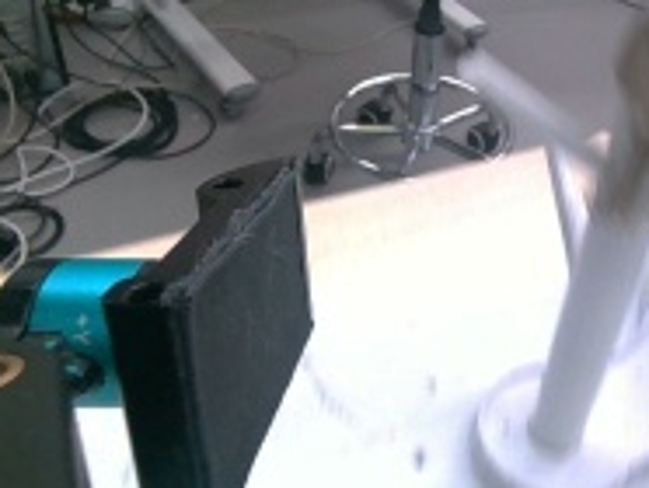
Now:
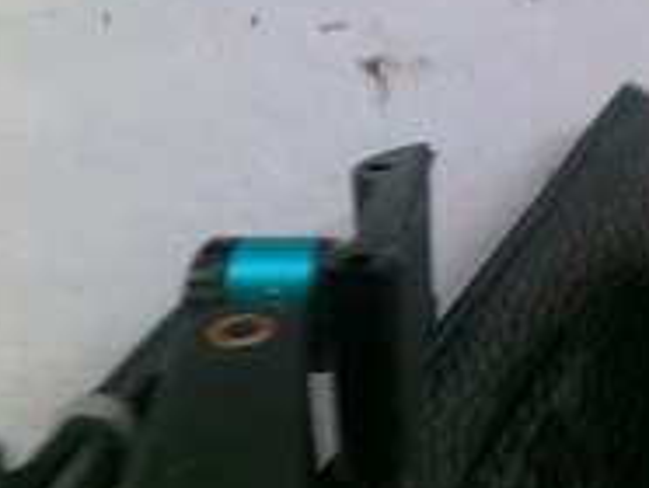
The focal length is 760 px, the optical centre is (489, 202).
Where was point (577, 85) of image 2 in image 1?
out of view
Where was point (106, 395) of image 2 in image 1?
on the gripper
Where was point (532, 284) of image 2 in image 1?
out of view
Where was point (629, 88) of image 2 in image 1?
out of view
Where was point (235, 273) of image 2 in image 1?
on the gripper
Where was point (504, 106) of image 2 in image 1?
out of view
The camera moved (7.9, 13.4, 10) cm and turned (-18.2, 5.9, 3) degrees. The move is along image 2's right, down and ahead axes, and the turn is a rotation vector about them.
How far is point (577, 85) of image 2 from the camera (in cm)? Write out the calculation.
Same point in image 1: out of view, so can't triangulate
Estimated depth ≈ 15.4 cm
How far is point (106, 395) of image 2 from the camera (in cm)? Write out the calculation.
Same point in image 1: it moves with the camera, so can't triangulate
Estimated depth ≈ 6.6 cm
